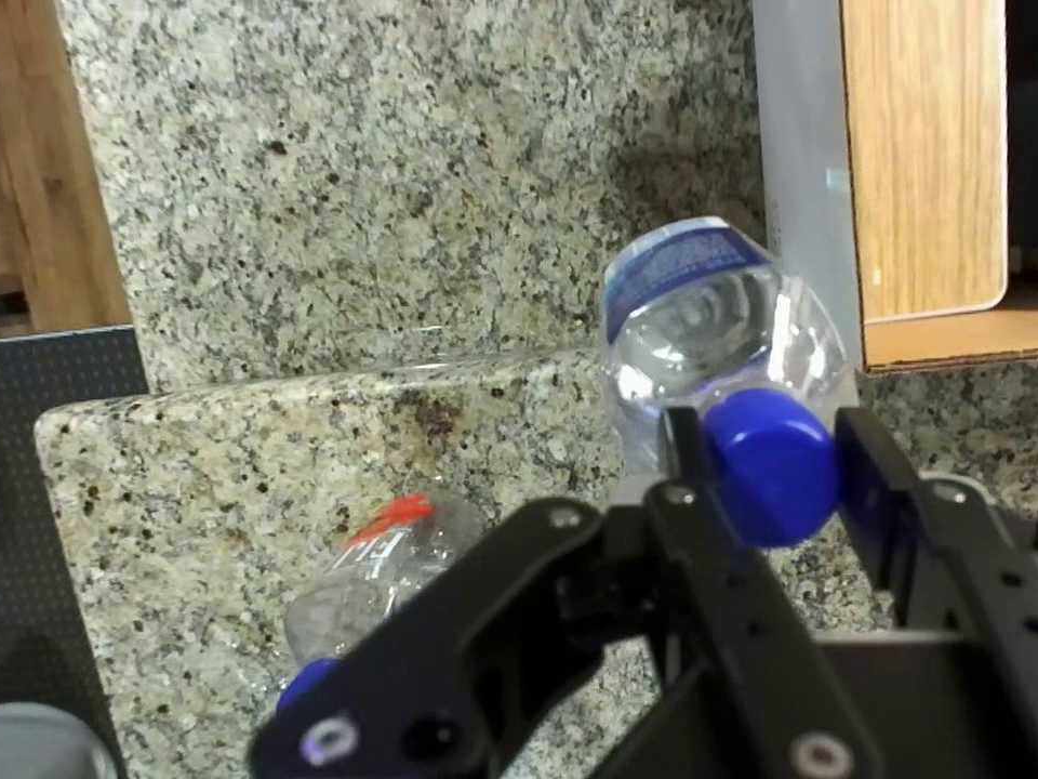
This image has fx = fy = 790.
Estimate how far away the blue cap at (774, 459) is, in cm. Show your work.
Physical size ≈ 3.2 cm
Edge pixels: (755, 389), (797, 543)
Size in the image = √((797 - 755)² + (543 - 389)²) = 160 px
Depth = focal length × physical size / size in the image = 790 × 3.2 / 160 = 15.8 cm
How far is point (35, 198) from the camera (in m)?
1.348
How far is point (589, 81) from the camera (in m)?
0.533
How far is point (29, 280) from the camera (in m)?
1.379
